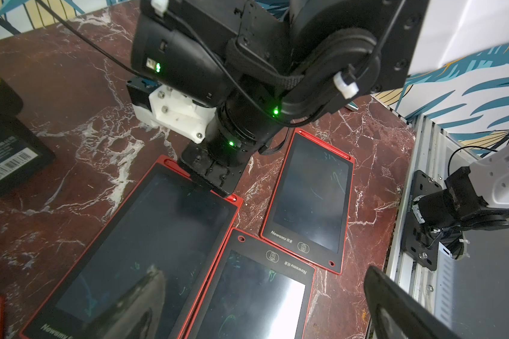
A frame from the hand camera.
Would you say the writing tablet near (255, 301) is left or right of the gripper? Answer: Left
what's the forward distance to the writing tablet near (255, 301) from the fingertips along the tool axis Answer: 3.9in
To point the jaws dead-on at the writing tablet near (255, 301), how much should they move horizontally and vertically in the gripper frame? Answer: Left: 0.4in / down: 7.5in
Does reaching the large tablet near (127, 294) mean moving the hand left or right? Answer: Left
